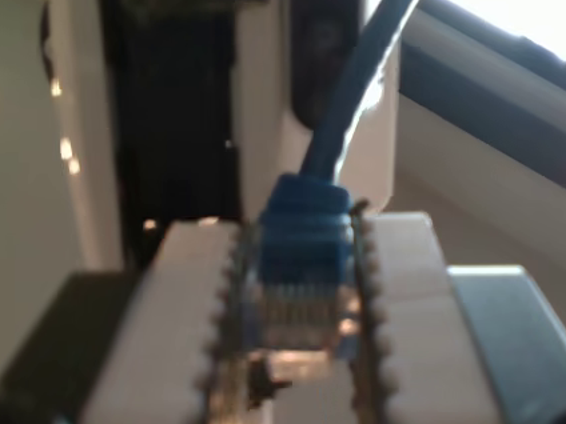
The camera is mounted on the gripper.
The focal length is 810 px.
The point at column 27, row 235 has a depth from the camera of 251.2 cm.
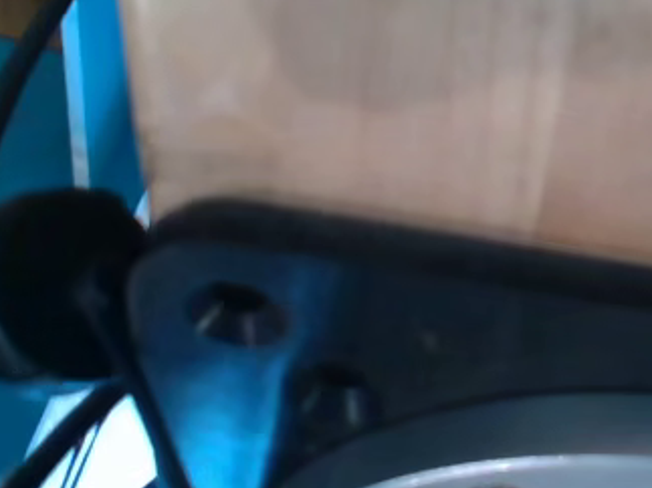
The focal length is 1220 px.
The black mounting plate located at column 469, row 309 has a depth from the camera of 13.9 cm.
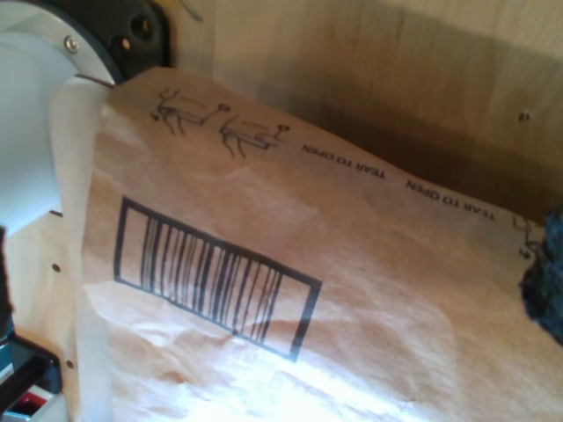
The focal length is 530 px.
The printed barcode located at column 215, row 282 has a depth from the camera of 18.4 cm.
